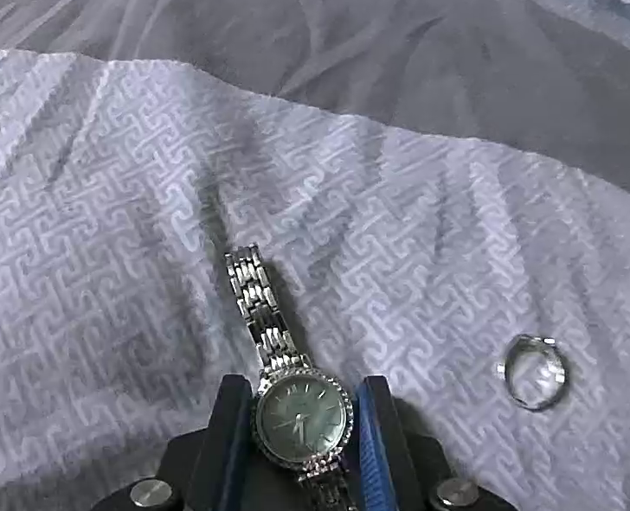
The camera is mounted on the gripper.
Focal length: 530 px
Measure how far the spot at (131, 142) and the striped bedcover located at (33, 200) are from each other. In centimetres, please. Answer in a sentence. The vector from the spot at (131, 142) to the striped bedcover located at (33, 200) has a length of 3.5 cm.
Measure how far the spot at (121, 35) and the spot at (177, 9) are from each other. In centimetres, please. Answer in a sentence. The vector from the spot at (121, 35) to the spot at (177, 9) has a length of 3.1 cm.
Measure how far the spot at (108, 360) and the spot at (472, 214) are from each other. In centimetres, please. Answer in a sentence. The vector from the spot at (108, 360) to the spot at (472, 214) has a length of 11.5 cm.
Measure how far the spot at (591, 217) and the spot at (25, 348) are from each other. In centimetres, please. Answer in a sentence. The vector from the spot at (591, 217) to the spot at (25, 348) has a length of 18.1 cm.
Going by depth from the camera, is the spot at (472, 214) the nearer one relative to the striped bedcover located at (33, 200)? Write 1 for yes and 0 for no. 0
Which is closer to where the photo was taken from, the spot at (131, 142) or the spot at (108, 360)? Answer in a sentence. Between the spot at (131, 142) and the spot at (108, 360), the one more in the foreground is the spot at (108, 360).
